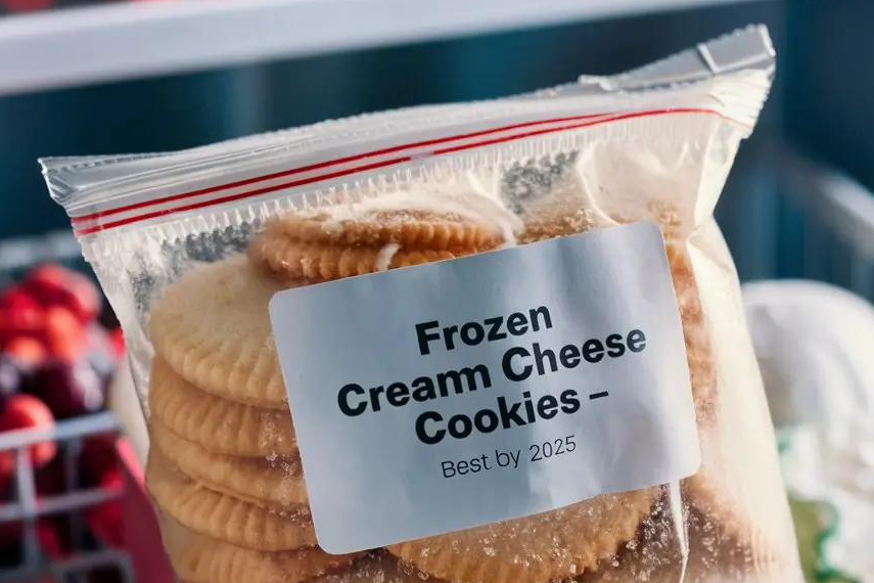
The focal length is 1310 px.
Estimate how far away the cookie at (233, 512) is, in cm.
52.6
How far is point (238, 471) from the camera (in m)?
0.518
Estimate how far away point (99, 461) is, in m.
0.883
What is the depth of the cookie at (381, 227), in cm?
52.1
